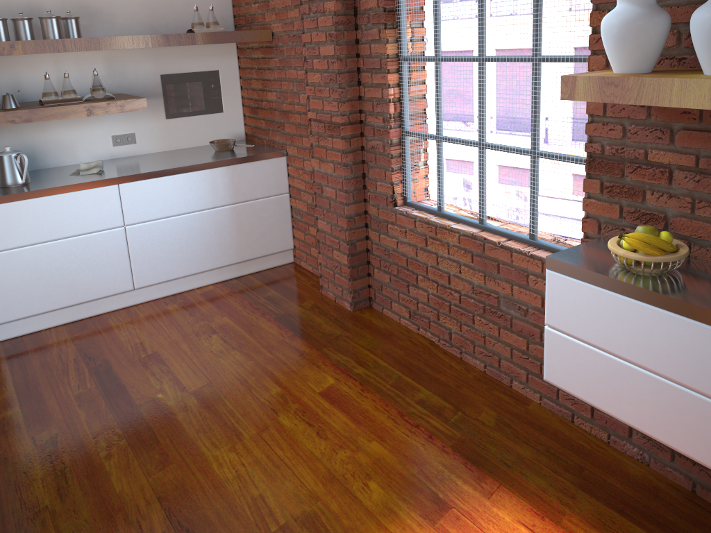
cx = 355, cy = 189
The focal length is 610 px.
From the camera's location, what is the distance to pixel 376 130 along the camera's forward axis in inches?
134

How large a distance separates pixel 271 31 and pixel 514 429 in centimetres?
297

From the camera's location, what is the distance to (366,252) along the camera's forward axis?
3.72m

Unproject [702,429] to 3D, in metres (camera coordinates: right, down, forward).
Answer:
(0.98, 0.68, 1.73)

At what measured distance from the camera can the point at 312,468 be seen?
2.40 meters

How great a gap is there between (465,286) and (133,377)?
1.75 meters

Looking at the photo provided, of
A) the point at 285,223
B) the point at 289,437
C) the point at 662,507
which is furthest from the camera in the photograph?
the point at 285,223

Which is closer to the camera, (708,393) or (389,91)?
(708,393)

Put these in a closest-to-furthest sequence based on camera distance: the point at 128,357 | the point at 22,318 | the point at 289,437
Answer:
the point at 289,437 < the point at 128,357 < the point at 22,318

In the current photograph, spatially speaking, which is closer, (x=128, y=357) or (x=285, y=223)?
(x=128, y=357)

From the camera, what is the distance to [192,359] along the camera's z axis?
10.8 feet

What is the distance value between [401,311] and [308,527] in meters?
1.55

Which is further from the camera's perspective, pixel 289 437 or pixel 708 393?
pixel 289 437

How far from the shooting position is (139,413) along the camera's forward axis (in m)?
2.81

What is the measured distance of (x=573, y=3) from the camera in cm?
596

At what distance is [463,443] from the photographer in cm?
249

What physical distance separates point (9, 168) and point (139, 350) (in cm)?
136

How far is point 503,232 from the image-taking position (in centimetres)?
283

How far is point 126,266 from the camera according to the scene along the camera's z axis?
12.8 ft

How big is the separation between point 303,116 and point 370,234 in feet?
3.22

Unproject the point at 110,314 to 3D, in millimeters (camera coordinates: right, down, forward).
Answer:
(-1561, 794, 3897)

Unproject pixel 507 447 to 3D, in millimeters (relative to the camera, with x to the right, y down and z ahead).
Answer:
(611, 1035, 2448)

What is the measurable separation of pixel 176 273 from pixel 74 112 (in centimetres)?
122
